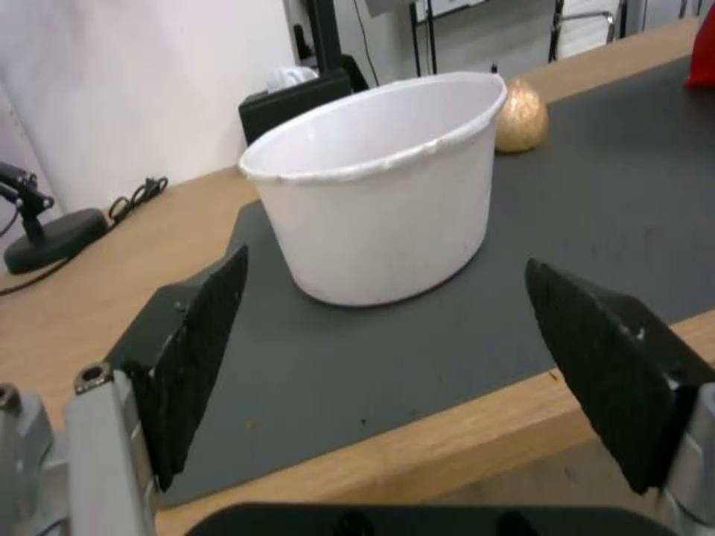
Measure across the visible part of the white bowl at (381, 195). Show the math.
Actual size ~ 16.7 cm
Edges: (276, 234), (493, 154)
Apparent size = sqrt((493 - 276)**2 + (234 - 154)**2) = 231 px
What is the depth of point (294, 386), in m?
0.239
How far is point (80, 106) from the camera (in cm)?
70.1
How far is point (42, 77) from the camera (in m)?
0.678
